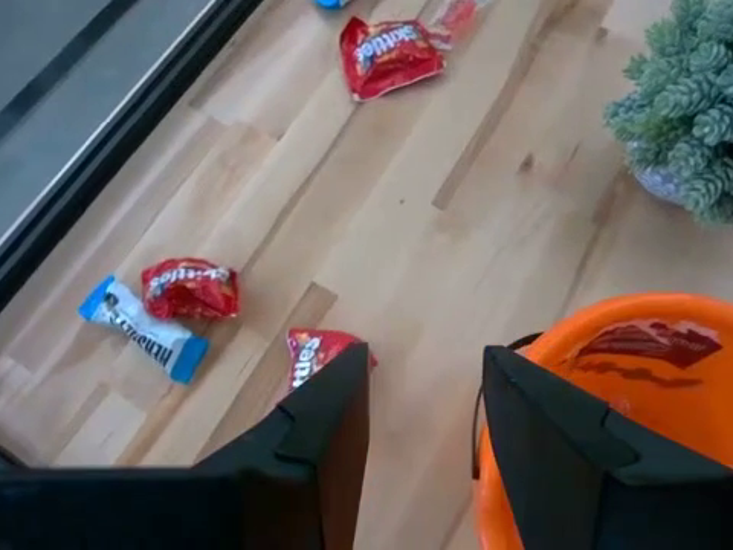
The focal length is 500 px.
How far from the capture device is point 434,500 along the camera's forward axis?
1.010 ft

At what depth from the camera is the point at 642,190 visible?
0.365m

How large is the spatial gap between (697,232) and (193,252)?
371 mm

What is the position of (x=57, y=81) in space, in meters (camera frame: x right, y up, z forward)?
(-0.923, 0.577, 1.500)

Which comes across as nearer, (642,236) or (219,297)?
(219,297)

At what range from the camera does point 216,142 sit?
401mm

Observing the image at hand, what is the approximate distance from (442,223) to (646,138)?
14.3 centimetres

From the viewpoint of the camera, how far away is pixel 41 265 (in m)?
0.376

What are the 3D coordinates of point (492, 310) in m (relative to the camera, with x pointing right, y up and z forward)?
(0.088, -0.025, 0.344)

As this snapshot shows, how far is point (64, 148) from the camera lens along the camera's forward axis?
1417 mm

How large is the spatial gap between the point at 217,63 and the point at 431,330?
0.952ft

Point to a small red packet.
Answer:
(318, 356)

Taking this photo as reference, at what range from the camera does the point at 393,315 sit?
34.7 centimetres

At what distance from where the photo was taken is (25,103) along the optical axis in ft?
4.860

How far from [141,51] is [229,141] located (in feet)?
4.518

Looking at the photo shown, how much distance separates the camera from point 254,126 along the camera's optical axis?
0.403m

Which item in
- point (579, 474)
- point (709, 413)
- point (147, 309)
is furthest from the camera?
point (147, 309)

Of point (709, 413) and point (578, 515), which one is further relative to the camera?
point (709, 413)
